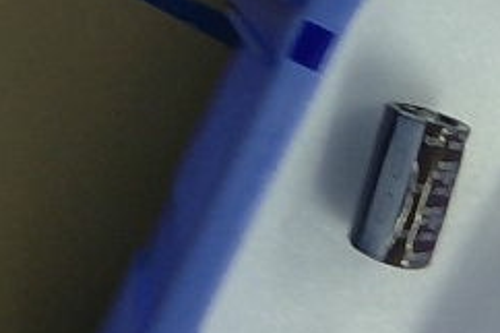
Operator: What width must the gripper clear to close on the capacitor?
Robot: about 0.029 m
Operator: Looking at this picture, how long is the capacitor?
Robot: about 0.058 m
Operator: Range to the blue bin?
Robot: about 0.246 m
